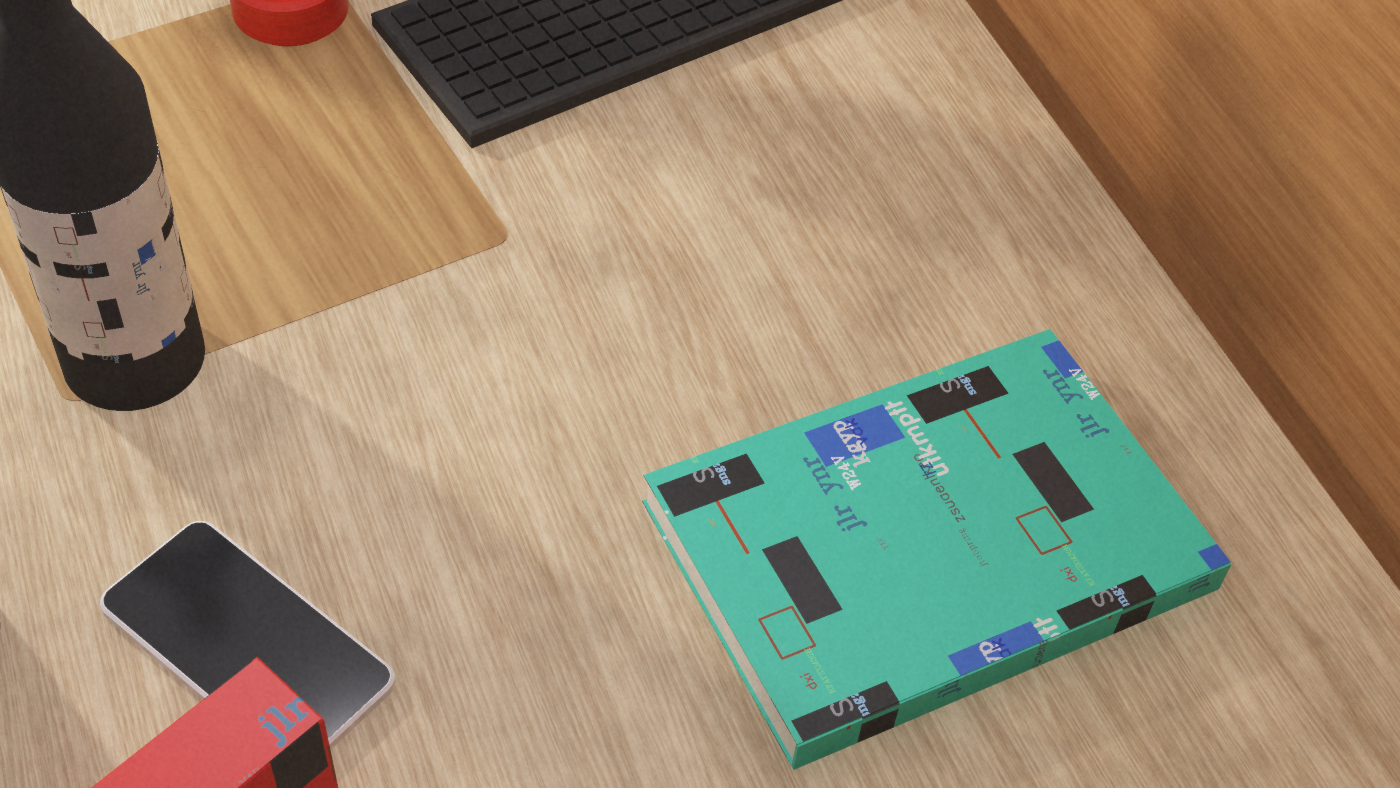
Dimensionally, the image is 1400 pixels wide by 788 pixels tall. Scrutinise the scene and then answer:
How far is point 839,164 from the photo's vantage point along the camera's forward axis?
3.755 feet

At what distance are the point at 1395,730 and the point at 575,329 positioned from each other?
1.562 ft

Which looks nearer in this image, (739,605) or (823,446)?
(739,605)

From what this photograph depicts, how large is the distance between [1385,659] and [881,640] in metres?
0.26

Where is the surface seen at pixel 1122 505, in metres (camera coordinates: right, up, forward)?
(0.218, -0.057, 0.964)

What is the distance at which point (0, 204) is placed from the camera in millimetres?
1086

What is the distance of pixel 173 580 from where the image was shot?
924 millimetres

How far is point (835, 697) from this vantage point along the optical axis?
0.89 m

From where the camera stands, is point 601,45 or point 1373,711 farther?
point 601,45

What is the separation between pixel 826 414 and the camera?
39.02 inches

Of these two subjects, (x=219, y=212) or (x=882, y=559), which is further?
(x=219, y=212)

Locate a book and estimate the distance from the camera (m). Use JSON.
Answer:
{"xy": [927, 542], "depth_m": 0.943}

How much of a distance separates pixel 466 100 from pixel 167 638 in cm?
39.5

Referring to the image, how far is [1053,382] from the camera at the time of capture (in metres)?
1.01

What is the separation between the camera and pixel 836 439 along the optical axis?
0.98 metres

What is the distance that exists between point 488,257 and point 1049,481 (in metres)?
0.35

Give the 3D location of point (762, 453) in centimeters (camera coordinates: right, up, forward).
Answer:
(3.2, -3.1, 97.3)

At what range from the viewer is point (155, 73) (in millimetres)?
1162
